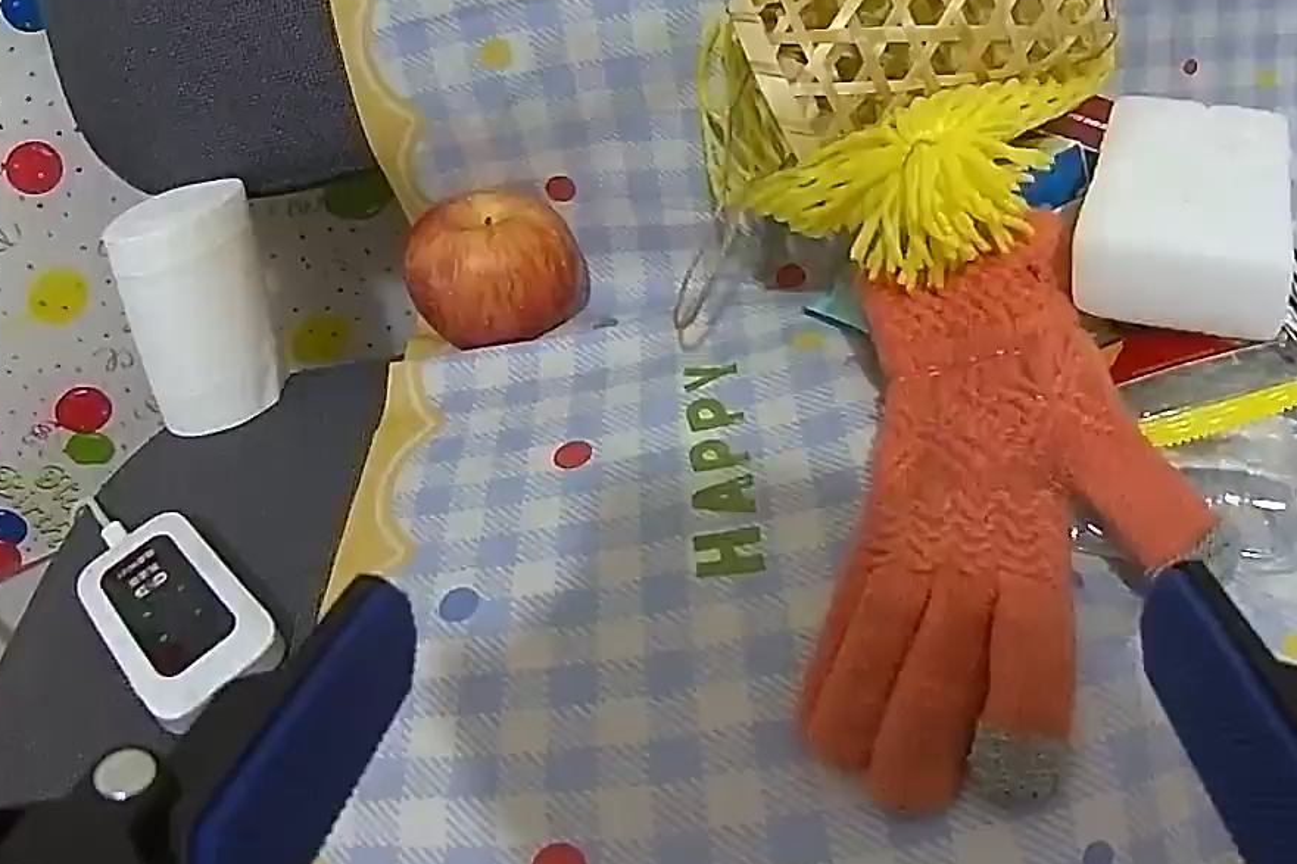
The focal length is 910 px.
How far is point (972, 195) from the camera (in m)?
0.264
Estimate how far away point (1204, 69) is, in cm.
45.9
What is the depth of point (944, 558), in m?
0.248
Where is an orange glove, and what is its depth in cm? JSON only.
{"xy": [965, 520], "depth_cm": 25.5}
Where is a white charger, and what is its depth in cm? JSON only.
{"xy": [177, 615], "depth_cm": 26.3}
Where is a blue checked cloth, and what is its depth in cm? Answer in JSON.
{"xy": [633, 77], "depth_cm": 39.4}
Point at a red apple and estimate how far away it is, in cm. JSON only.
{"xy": [493, 268], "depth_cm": 38.5}
